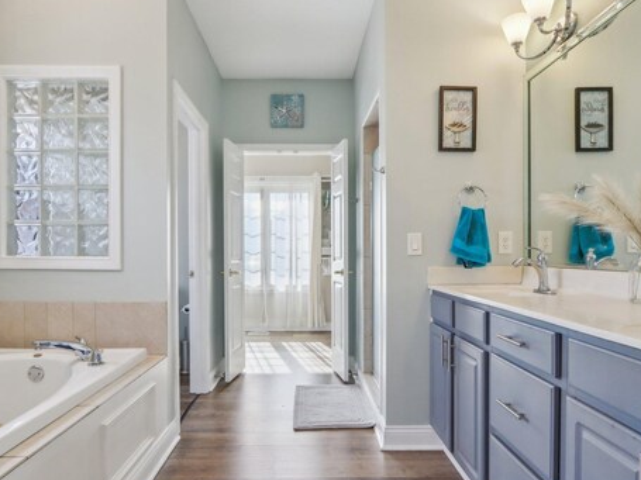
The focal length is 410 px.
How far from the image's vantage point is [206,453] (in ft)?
7.00

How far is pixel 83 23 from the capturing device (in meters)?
2.15

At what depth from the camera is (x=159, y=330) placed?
2100 millimetres

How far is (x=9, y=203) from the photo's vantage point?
2.15 metres

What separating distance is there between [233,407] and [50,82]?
220cm

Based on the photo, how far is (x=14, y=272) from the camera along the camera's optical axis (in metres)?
2.10

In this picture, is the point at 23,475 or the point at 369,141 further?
the point at 369,141

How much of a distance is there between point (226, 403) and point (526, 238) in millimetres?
2184

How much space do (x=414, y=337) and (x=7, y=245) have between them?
2.19 m

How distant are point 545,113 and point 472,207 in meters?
0.57

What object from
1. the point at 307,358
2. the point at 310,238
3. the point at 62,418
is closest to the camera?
the point at 62,418

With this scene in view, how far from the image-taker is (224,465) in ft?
6.64

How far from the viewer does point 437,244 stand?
222 centimetres

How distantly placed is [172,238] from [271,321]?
328 centimetres

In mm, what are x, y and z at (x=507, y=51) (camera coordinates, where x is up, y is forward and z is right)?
(1005, 2264, 1001)

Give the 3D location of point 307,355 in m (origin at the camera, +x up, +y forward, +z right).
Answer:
(-1.18, 4.13, -0.13)

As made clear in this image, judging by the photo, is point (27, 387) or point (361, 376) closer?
point (27, 387)

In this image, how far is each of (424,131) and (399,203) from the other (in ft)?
1.33

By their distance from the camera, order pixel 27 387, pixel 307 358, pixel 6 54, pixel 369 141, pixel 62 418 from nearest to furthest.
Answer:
1. pixel 62 418
2. pixel 27 387
3. pixel 6 54
4. pixel 369 141
5. pixel 307 358

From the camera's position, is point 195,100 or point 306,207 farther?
point 306,207

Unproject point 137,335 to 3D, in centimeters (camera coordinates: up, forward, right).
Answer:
(-50, 209, -94)

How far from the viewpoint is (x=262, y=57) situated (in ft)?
10.7

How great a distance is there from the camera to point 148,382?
1.93 metres
